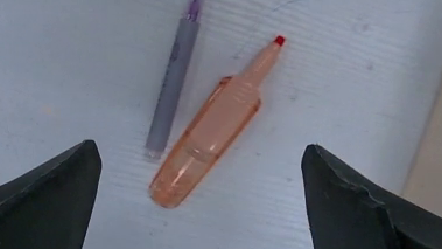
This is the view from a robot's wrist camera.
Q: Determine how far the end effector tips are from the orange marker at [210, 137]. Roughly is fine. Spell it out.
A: eleven centimetres
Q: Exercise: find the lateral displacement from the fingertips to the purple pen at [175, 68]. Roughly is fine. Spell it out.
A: left: two centimetres
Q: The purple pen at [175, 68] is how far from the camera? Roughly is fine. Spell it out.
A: twenty-six centimetres
